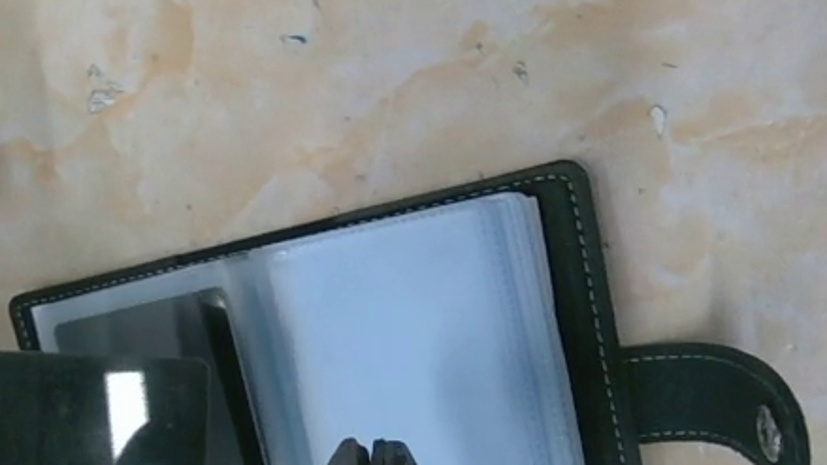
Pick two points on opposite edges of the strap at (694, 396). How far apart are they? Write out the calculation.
Physical size ≈ 3.7 cm
Endpoints: (626, 371), (806, 439)
Size in pixels = sqrt((806 - 626)^2 + (439 - 371)^2) = 192 px
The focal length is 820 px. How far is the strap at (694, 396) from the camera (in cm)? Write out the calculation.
Depth = focal length * physical size / size in pixels = 820 * 3.7 / 192 = 15.8 cm
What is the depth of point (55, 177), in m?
0.221
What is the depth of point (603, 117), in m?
0.169
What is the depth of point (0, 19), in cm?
21.8
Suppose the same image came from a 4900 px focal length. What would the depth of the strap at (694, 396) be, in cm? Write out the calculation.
Depth = focal length * physical size / size in pixels = 4900 * 3.7 / 192 = 94.4 cm
